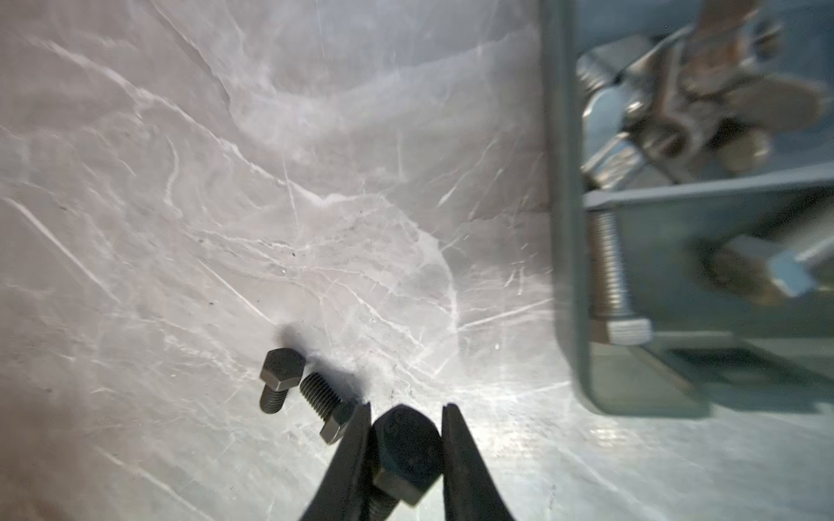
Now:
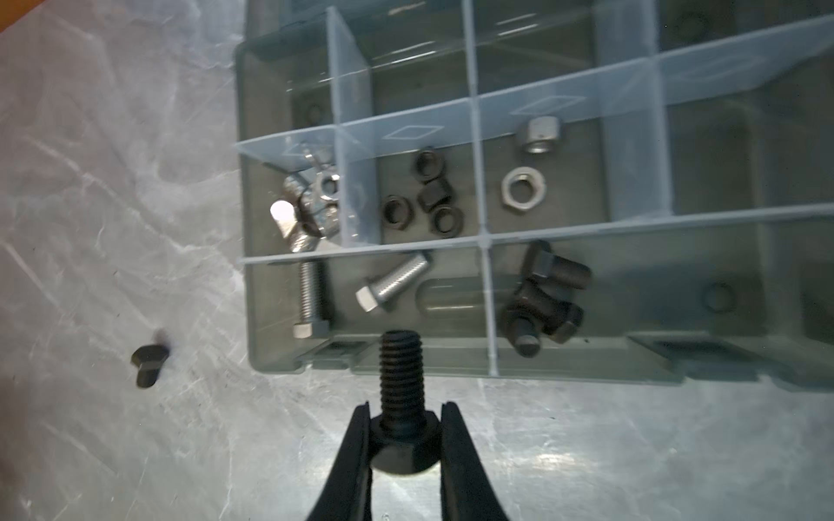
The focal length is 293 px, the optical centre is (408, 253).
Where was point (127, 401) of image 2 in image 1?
[235, 426]
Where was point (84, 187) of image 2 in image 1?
[139, 111]
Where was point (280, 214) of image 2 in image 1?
[596, 120]
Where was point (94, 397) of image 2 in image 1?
[178, 418]
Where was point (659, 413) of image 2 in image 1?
out of view
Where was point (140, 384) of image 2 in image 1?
[265, 407]
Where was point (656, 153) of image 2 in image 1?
out of view
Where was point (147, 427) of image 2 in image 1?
[269, 462]
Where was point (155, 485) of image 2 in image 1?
out of view
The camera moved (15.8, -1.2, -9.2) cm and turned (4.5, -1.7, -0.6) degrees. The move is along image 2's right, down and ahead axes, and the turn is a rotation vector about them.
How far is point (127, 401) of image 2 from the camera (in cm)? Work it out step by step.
Match in image 1: (235, 426)
Lens distortion: small, but non-square pixels can throw off triangulation
Depth by eye ~ 28.0 cm
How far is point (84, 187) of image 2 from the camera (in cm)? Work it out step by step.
Match in image 1: (139, 111)
Lens distortion: small, but non-square pixels can throw off triangulation
Depth by eye ~ 30.0 cm
